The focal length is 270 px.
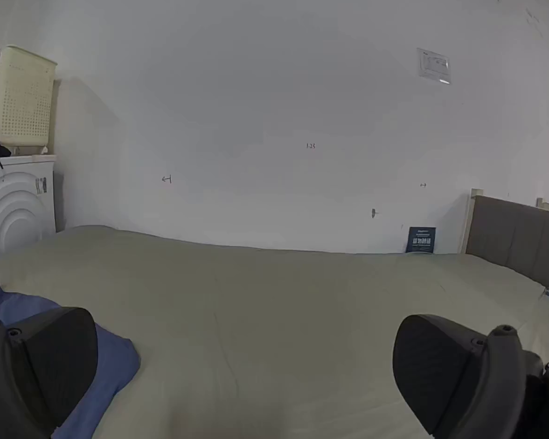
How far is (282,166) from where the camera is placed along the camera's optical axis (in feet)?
3.77

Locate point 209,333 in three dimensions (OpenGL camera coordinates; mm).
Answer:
(-135, -249, -528)

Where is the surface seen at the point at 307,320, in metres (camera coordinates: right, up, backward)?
(0.083, -0.249, -0.620)

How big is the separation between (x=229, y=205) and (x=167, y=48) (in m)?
0.81

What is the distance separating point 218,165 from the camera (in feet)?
3.71

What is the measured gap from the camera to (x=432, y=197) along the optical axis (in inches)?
48.38

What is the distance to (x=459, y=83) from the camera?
43.53 inches

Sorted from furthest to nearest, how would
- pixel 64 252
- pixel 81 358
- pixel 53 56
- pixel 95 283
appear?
pixel 53 56
pixel 64 252
pixel 95 283
pixel 81 358

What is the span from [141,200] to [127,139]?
303 millimetres

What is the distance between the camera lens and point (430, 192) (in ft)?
4.01

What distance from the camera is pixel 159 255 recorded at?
0.92 meters

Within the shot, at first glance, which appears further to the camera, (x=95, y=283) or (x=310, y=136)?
(x=310, y=136)

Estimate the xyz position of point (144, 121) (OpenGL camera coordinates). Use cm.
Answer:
(-59.9, 44.7, -106.7)

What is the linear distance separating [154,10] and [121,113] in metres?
0.56

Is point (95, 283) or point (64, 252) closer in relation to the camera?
point (95, 283)

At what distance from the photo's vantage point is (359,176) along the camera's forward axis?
1.18 m

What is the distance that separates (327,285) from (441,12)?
1.60m

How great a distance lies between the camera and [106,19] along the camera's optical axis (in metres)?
0.91

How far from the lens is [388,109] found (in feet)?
3.67

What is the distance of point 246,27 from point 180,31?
0.32 metres

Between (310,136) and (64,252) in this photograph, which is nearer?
(64,252)

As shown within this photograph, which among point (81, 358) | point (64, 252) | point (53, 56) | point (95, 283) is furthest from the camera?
point (53, 56)

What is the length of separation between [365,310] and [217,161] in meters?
0.84
